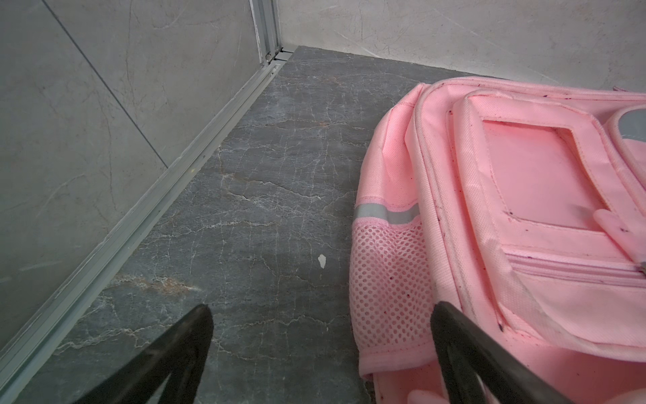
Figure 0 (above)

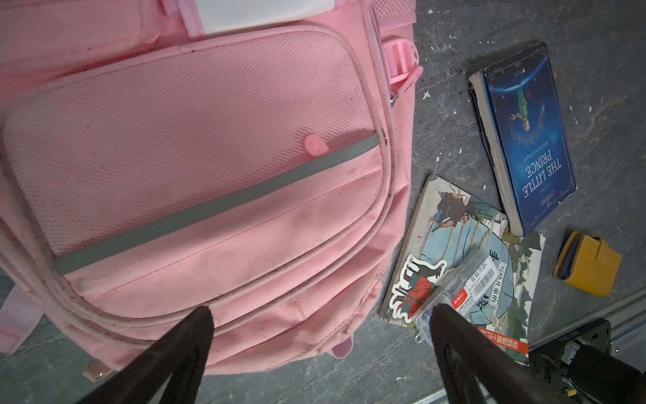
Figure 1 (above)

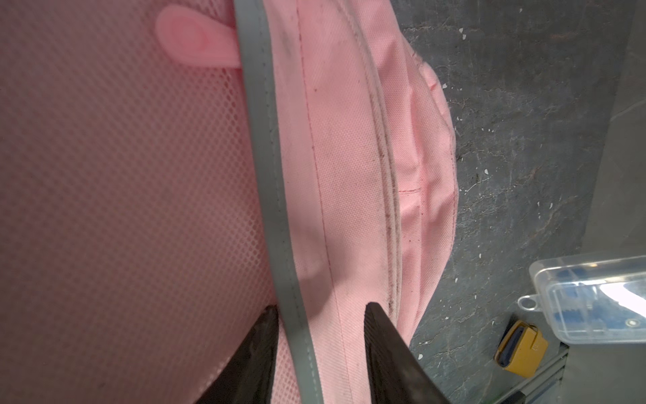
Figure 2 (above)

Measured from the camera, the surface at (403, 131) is five inches away.
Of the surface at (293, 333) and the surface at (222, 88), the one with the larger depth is the surface at (293, 333).
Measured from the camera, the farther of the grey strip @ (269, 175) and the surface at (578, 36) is the surface at (578, 36).
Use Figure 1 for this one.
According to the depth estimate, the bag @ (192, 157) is five inches from the camera.
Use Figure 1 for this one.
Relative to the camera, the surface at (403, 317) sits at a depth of eleven inches.
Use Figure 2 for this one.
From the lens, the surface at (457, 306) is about twelve inches away.
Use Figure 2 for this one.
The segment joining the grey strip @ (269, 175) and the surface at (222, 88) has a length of one inch.
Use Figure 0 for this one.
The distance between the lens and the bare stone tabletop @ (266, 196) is eight inches.
